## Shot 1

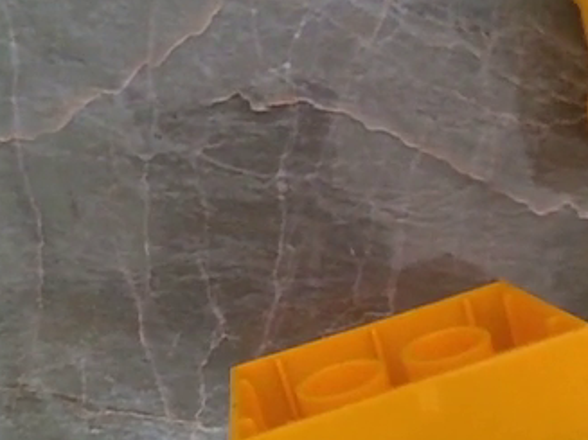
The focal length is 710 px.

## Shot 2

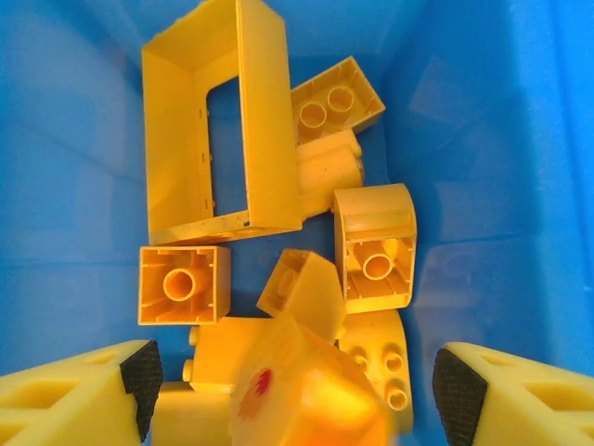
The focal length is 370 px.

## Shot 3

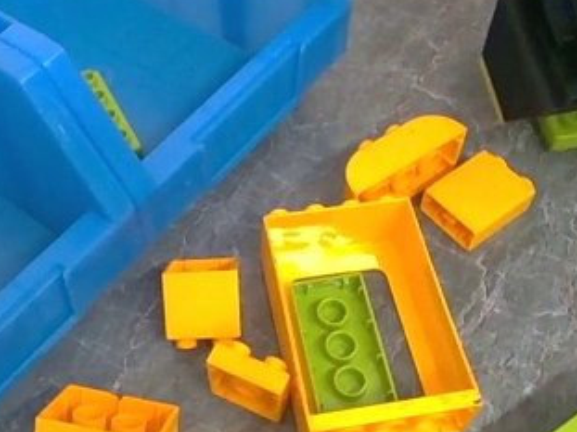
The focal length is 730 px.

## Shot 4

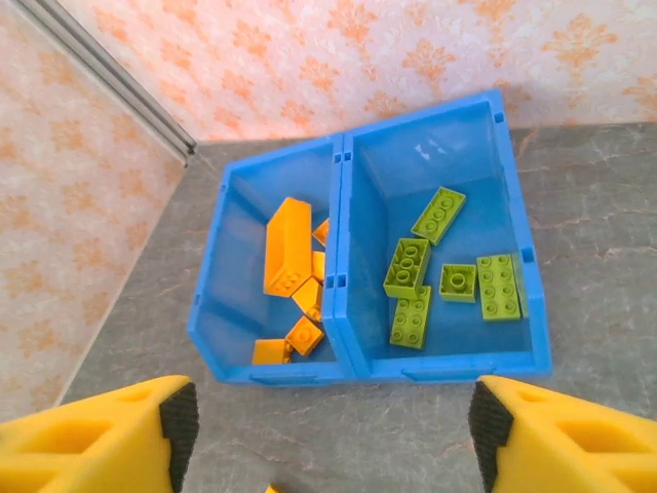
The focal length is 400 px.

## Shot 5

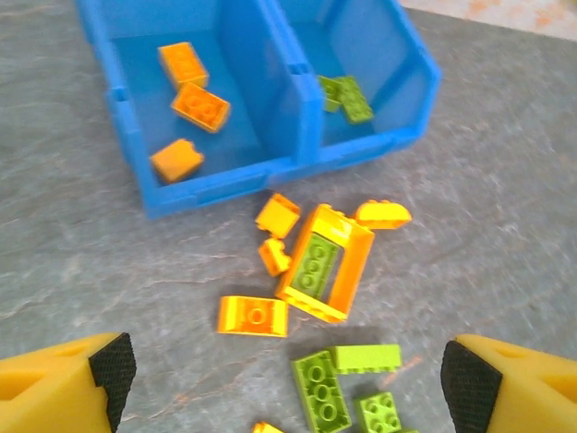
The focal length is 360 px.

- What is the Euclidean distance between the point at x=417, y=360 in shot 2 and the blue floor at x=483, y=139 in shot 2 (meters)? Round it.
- 0.11 m
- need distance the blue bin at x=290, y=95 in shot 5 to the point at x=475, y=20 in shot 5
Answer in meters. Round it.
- 0.49 m
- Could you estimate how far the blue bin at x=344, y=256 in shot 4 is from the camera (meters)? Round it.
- 0.34 m
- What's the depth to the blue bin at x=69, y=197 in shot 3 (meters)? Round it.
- 0.30 m
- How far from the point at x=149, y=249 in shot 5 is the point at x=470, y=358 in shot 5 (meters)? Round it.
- 0.30 m
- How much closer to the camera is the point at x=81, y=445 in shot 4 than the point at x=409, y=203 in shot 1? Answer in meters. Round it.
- 0.04 m
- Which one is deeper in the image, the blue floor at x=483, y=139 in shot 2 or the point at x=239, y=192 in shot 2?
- The point at x=239, y=192 in shot 2
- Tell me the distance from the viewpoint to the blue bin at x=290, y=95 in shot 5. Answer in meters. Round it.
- 0.32 m
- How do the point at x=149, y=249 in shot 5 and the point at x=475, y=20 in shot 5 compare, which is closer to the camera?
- The point at x=149, y=249 in shot 5
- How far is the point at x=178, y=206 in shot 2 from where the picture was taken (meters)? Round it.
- 0.17 m
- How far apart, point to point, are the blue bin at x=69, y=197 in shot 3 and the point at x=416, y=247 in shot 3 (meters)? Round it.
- 0.15 m
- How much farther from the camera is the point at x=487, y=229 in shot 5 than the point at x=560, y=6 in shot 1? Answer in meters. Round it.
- 0.35 m
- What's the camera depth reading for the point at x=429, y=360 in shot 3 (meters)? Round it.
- 0.30 m
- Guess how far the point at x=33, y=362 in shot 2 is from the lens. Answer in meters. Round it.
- 0.10 m
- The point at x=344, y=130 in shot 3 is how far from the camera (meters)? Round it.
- 0.39 m
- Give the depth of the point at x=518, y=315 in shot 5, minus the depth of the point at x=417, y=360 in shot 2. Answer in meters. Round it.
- 0.26 m
